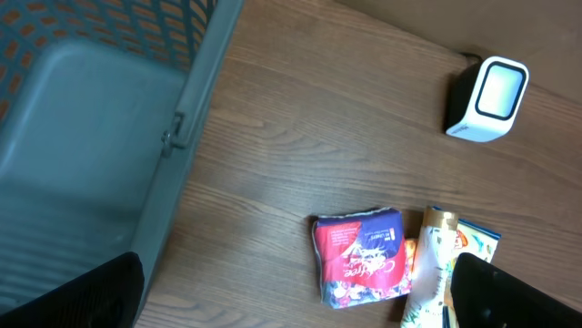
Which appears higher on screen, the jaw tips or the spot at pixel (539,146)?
The spot at pixel (539,146)
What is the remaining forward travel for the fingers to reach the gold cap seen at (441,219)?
11.1 in
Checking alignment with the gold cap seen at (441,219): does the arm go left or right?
Right
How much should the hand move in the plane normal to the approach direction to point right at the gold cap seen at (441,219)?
Right 8.6 in, then down 7.4 in
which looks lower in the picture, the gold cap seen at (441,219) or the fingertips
The fingertips
